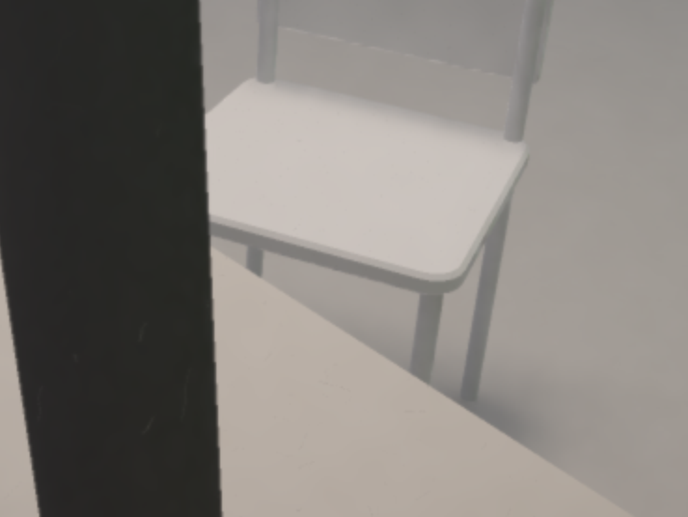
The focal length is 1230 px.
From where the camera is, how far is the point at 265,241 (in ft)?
4.811

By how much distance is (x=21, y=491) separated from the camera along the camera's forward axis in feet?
2.511

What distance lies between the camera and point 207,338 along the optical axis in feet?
1.192

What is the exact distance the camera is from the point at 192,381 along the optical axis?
0.360 m

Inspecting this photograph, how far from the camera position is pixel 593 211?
2521 millimetres

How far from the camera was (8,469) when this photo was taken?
78.1 cm

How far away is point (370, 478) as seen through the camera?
0.804m
